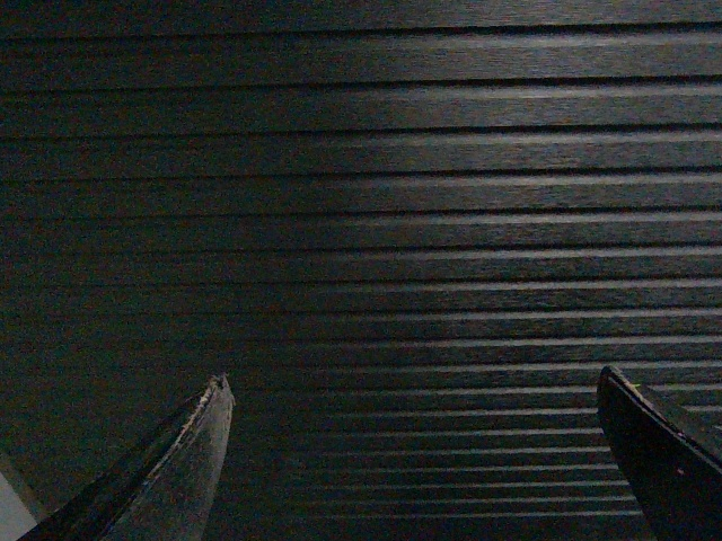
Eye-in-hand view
**Question:** Which is further off, pixel 245,131 or pixel 207,342?
**Answer:** pixel 207,342

**Question:** So how far away from us is pixel 482,306 in this picture?
**Answer:** 289 millimeters

**Question:** Which object, pixel 560,459 or pixel 455,157, has more distance to the camera?
**Answer:** pixel 560,459

**Question:** camera distance: pixel 692,440 less than pixel 77,180? Answer yes or no.
**Answer:** yes

